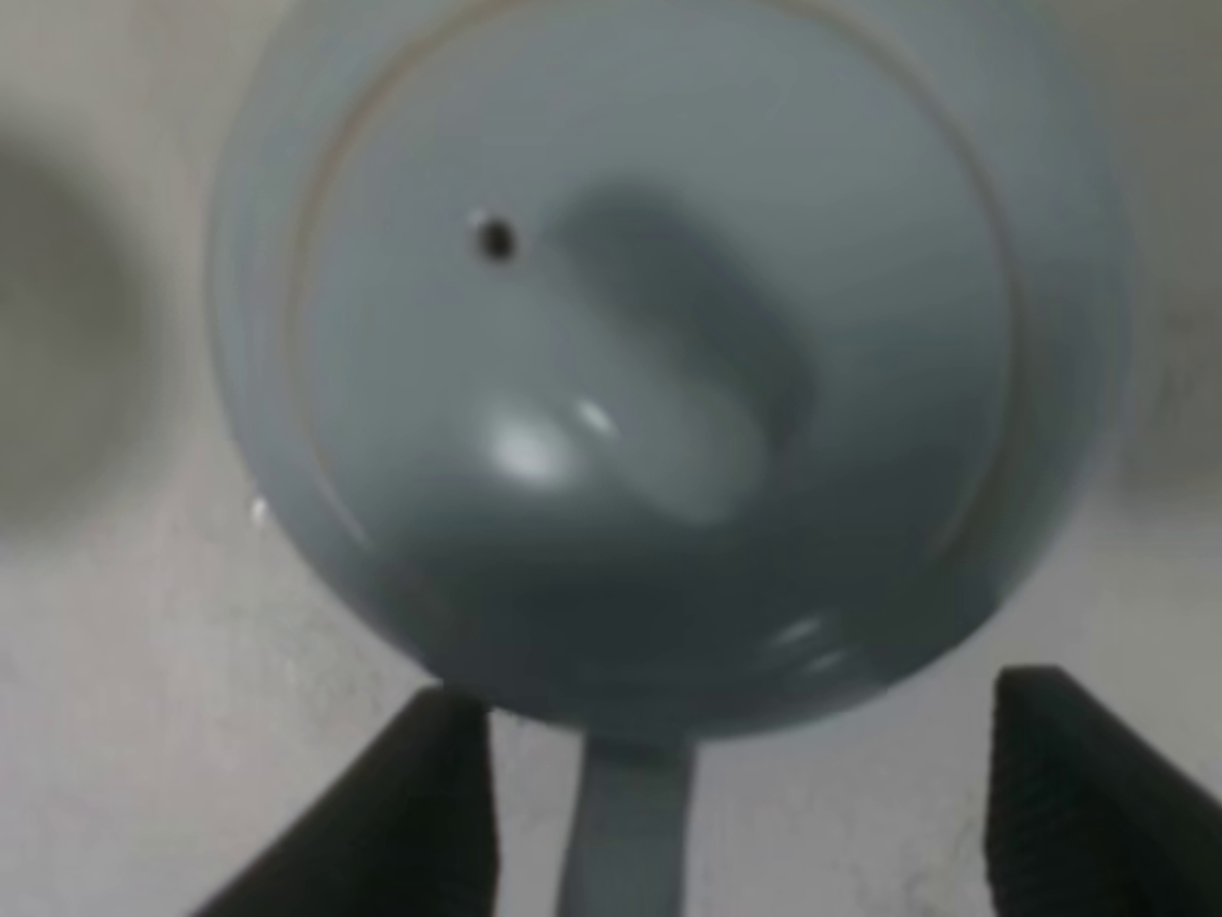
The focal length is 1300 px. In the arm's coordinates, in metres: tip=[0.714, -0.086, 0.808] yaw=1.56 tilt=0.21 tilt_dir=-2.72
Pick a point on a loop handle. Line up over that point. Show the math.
Loop handle: pixel (625, 832)
Going straight down, the gripper lands at: (727, 577)
Gap right in the picture ~ -0.013 m
Gap up in the picture ~ -0.035 m
Picture right, in the arm's axes = (cos(yaw), sin(yaw)) = (cos(1.56), sin(1.56)) = (0.011, 1.000)
Picture up, in the arm's axes = (-sin(yaw), cos(yaw)) = (-1.000, 0.011)
Move = gap right * picture right + gap up * picture up = -0.013 * (0.011, 1.000) + (-0.035) * (-1.000, 0.011) = (0.035, -0.013) m
New position = tip + move = (0.714, -0.086) + (0.035, -0.013) = (0.749, -0.099) m
Length of the move = sqrt(0.035**2 + (-0.013)**2) = 0.037 m
Already lined up (within 0.02 m)? 0.037 >= 0.02, so no
